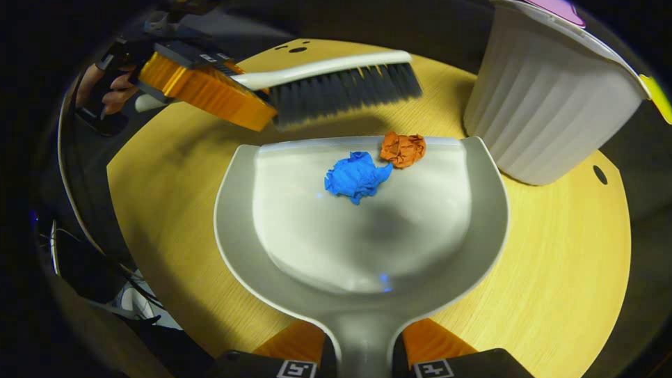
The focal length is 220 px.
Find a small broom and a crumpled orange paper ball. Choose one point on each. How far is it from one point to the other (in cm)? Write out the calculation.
Small broom: pixel (334, 82), depth ≈ 15.1 cm
Crumpled orange paper ball: pixel (403, 149), depth ≈ 17.5 cm
Difference in the image plane ≈ 8.1 cm
Depth difference = 17.5 − 15.1 = 2.4 cm
Distance = √(difference in the image plane² + depth difference²) = √(8.1² + 2.4²) = 8.4 cm
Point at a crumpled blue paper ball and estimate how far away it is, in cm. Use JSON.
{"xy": [355, 176], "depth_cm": 17.4}
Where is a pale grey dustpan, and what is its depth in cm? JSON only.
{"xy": [362, 232], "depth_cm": 17.1}
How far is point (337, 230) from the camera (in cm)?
17.2
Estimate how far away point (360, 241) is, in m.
0.17
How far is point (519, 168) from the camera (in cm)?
23.8
